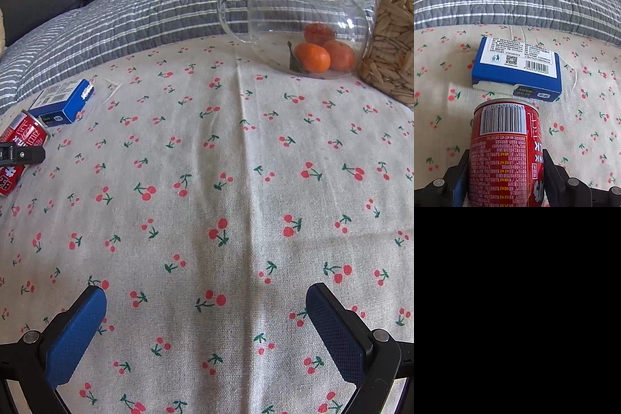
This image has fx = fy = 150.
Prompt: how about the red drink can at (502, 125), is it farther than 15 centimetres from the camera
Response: no

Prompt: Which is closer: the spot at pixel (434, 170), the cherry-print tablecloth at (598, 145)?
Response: spot at pixel (434, 170)

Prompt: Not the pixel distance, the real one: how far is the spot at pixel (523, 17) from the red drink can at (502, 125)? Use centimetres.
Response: 20

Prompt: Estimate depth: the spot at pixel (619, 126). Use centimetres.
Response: 17

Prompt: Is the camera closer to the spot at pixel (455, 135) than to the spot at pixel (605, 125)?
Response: yes

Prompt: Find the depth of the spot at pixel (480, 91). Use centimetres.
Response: 15

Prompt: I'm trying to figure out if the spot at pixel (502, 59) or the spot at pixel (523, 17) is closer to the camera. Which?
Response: spot at pixel (502, 59)

